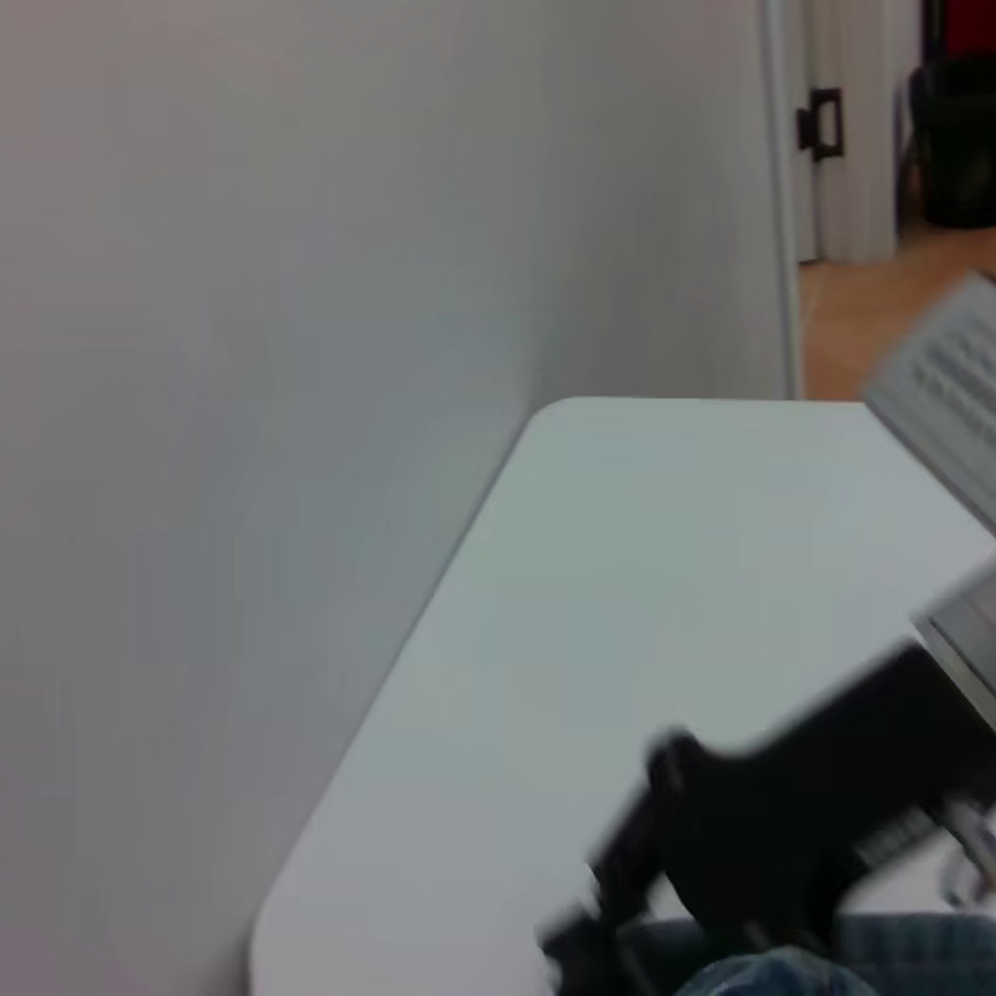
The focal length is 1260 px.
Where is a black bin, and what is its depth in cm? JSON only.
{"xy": [976, 102], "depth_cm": 245.6}
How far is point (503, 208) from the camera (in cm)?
74.8
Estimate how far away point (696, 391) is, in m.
1.218
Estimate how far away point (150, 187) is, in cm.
45.4
